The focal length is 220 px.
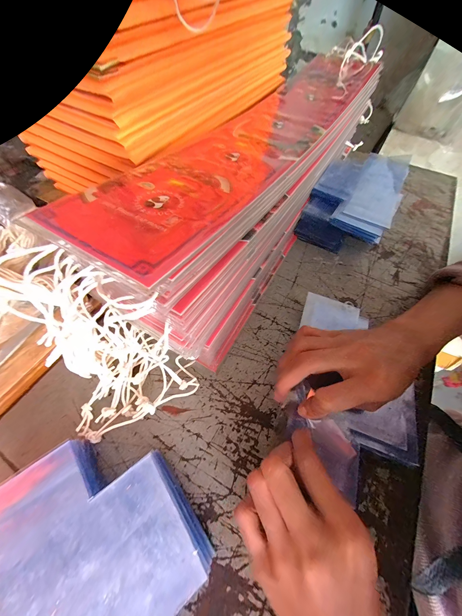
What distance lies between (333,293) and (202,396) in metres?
0.20

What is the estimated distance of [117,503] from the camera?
0.15 metres

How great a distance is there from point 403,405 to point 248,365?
0.473 ft

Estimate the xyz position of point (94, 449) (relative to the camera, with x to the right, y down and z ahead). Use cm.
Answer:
(-12.1, 12.6, 19.6)

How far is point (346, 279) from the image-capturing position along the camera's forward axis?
293mm

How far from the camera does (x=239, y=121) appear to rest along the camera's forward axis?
25.7 cm

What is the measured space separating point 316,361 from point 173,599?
17.2cm

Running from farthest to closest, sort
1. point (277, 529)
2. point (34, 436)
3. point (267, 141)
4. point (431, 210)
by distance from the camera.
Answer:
point (431, 210) → point (267, 141) → point (34, 436) → point (277, 529)

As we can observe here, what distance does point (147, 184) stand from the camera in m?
0.17

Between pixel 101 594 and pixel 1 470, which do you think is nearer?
pixel 101 594

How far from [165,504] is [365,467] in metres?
0.16

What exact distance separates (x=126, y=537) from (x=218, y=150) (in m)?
0.33

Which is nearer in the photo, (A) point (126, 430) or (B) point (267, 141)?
(A) point (126, 430)

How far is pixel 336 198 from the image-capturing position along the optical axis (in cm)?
30.8

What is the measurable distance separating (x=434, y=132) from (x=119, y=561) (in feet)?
3.02

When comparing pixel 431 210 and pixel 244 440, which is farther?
pixel 431 210

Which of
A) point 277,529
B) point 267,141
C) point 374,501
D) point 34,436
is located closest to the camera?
point 277,529

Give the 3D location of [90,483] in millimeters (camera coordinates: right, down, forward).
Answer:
(-104, 130, 163)

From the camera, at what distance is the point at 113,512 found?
5.94 inches

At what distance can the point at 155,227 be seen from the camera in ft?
0.47

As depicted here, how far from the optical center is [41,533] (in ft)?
0.48

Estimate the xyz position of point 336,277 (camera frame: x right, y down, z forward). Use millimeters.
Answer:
(139, -40, 292)

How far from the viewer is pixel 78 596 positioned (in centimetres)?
13.2
